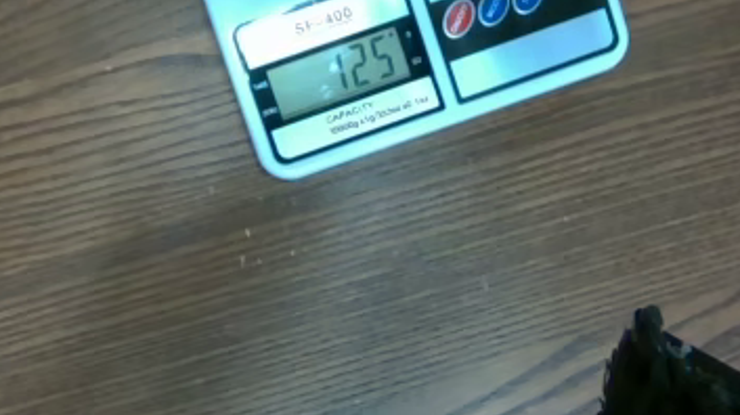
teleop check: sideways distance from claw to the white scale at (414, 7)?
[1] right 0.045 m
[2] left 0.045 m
1

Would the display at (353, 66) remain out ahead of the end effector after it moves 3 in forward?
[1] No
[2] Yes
2

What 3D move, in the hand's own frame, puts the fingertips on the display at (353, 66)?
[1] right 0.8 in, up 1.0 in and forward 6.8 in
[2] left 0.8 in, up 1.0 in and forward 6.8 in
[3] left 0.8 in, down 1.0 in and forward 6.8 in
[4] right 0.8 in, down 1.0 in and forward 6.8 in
4

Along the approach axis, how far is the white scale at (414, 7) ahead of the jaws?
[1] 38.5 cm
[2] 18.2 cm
2

